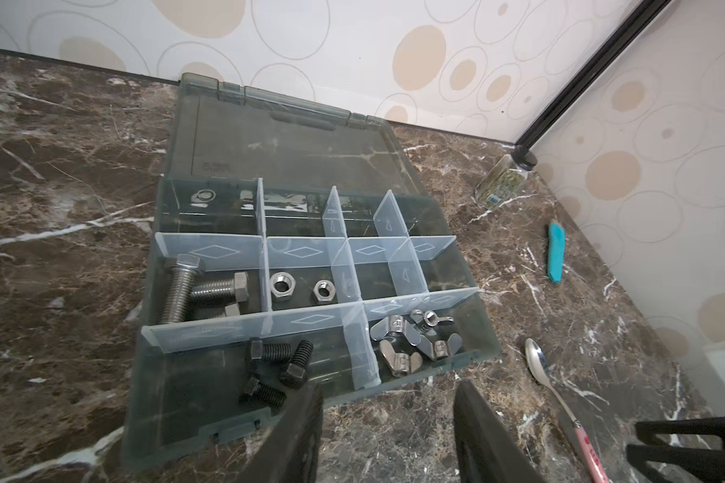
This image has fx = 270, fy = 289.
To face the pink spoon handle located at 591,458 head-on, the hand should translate nine inches to the right and ten inches down.
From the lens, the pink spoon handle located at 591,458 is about twelve inches away.
